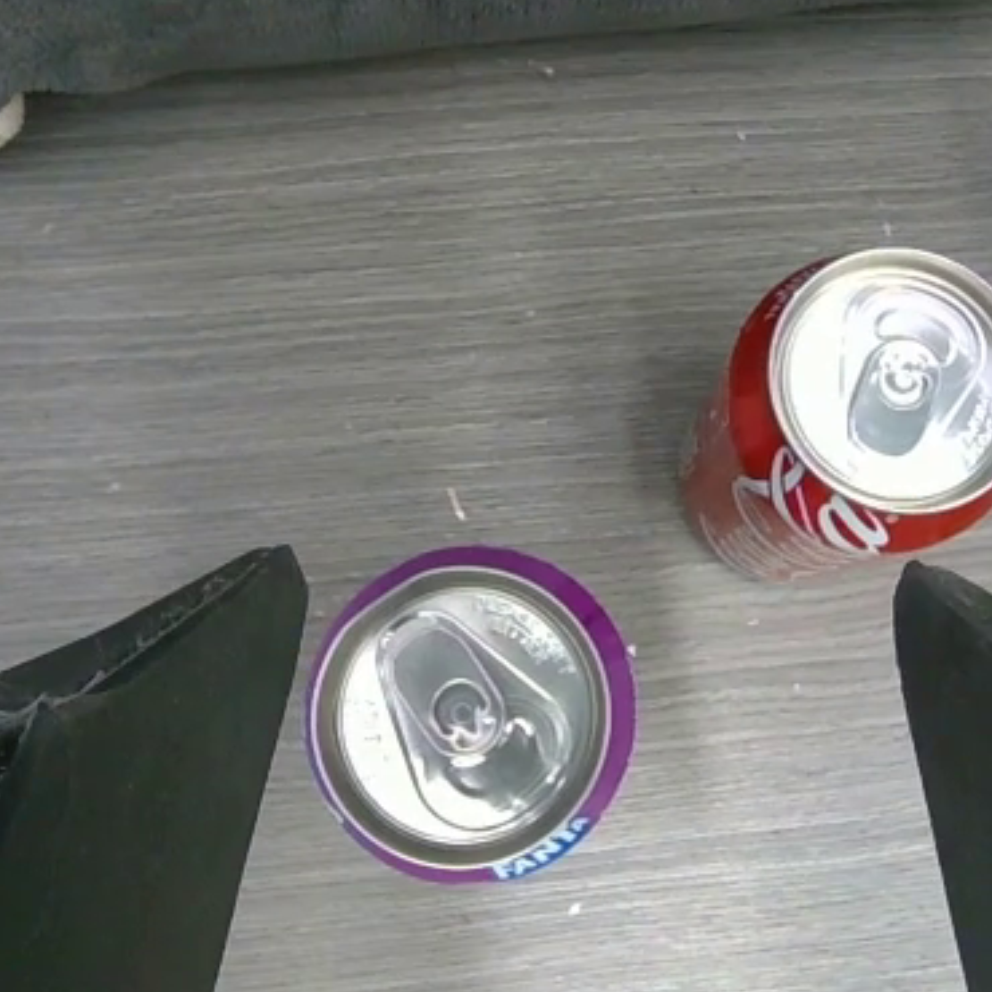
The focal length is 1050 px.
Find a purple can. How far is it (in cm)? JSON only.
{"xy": [470, 698], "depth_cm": 19.2}
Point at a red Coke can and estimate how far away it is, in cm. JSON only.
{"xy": [864, 430], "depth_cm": 20.4}
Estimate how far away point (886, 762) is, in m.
0.302
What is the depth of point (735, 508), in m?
0.241
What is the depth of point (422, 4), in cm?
24.3
